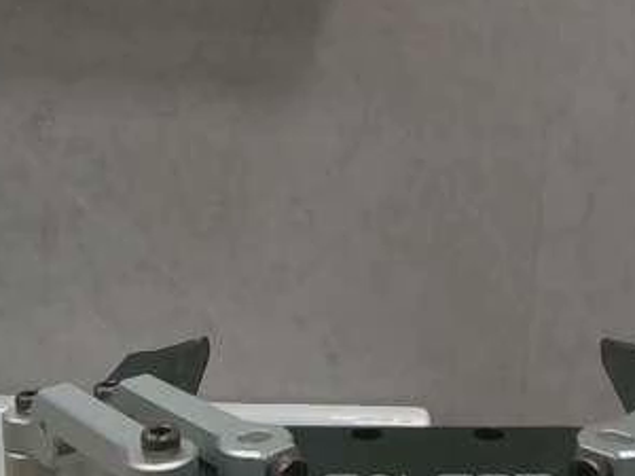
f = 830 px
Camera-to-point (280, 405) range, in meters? 0.678
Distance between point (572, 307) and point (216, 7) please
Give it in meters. 0.368
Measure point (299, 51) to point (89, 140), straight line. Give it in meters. 0.170
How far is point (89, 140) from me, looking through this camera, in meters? 0.622
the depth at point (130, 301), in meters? 0.653
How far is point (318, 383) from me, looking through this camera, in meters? 0.675
